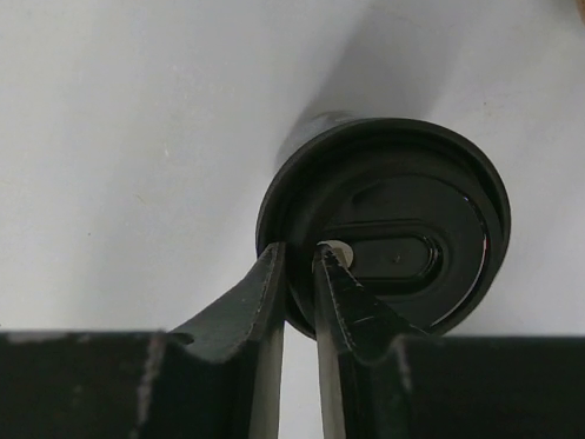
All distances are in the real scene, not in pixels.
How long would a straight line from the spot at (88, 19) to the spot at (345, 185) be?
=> 17 centimeters
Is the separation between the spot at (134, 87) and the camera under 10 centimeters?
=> nope
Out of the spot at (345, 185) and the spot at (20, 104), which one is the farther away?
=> the spot at (20, 104)
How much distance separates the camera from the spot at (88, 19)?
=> 22 centimeters
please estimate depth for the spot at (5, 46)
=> 23 centimeters
